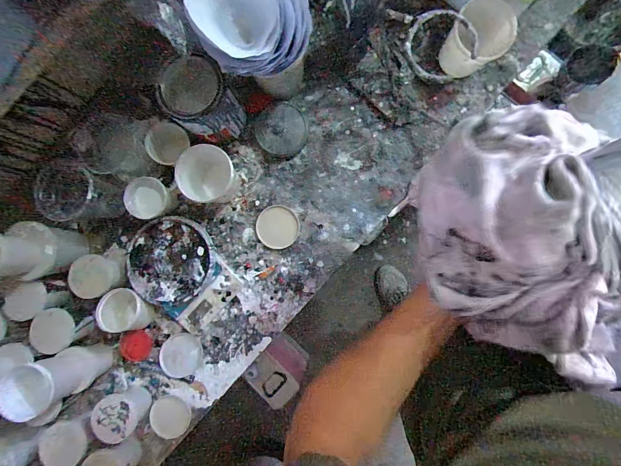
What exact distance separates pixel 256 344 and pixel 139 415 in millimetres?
214

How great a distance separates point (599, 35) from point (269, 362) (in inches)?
52.93

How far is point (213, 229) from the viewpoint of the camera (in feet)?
1.983

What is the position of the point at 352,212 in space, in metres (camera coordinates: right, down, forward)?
(0.077, -0.038, 0.610)

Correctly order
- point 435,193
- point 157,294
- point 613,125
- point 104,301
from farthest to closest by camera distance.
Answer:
point 613,125 → point 157,294 → point 104,301 → point 435,193

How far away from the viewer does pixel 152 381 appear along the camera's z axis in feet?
1.911

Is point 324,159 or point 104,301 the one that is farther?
point 324,159

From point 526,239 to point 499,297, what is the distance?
0.165 ft

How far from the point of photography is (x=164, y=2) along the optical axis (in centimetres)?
41.0

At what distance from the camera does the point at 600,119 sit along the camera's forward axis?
47.61 inches

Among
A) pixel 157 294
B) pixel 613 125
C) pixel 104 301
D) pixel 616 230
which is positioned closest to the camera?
pixel 616 230

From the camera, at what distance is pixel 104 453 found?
513 millimetres

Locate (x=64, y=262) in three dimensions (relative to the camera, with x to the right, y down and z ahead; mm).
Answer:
(-399, 47, 537)

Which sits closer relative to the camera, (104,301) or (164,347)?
(104,301)

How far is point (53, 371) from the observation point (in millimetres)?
460

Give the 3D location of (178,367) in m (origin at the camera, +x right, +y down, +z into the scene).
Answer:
(-0.233, 0.238, 0.585)

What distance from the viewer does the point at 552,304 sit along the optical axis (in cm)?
21.6

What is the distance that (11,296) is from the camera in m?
0.581

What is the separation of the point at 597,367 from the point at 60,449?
0.761 metres

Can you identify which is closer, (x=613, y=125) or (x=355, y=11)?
(x=355, y=11)

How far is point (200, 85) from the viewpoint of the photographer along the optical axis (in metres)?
0.512

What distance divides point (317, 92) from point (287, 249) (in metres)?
0.295

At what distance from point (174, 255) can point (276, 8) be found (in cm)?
41.2
